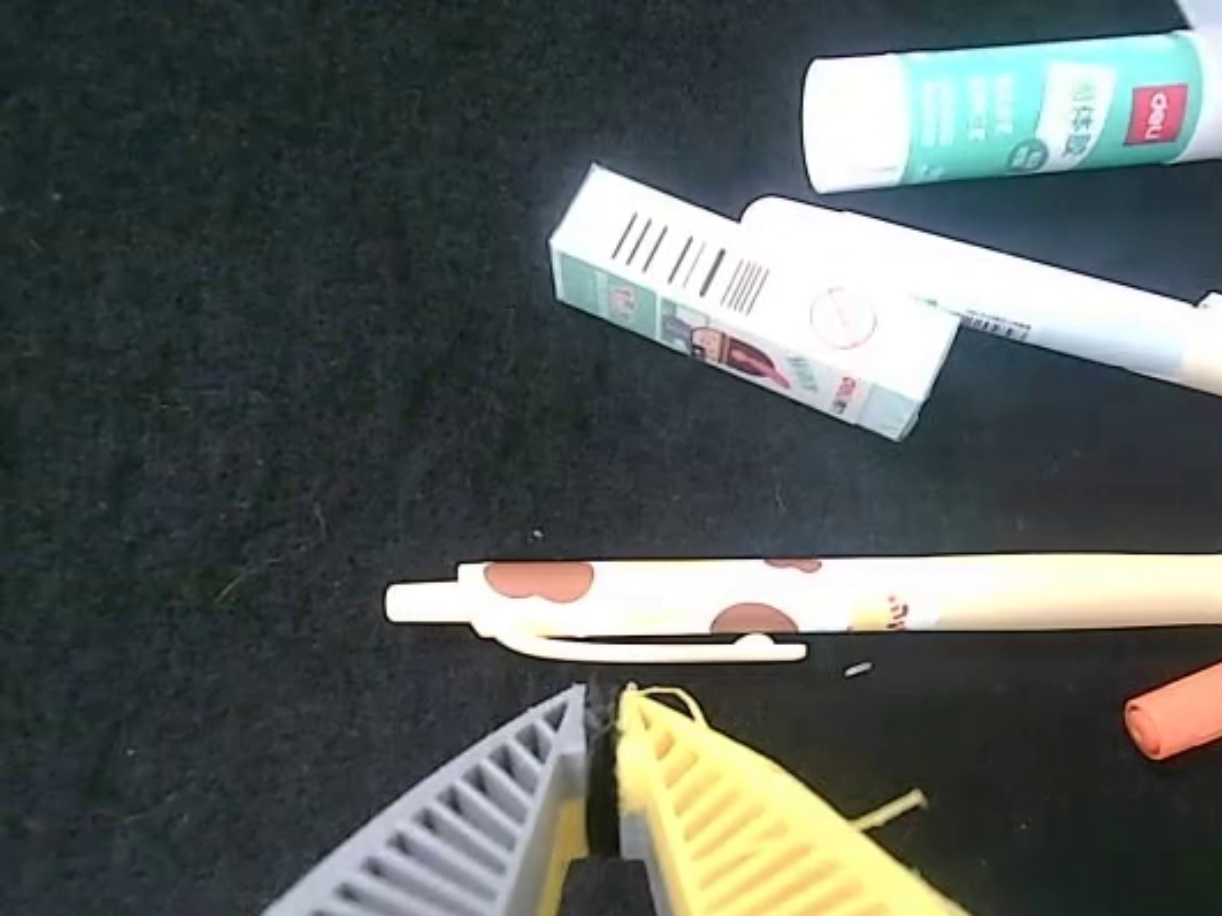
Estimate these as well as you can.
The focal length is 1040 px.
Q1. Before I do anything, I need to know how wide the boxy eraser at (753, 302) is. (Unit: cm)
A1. around 2.1 cm

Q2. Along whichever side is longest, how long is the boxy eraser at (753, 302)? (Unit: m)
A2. around 0.063 m

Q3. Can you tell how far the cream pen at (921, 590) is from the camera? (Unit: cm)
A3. around 15.5 cm

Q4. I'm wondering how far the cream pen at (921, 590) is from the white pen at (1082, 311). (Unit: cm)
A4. around 5.4 cm

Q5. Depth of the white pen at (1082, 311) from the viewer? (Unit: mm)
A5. around 169 mm

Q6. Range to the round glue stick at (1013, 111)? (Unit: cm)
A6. around 17.4 cm

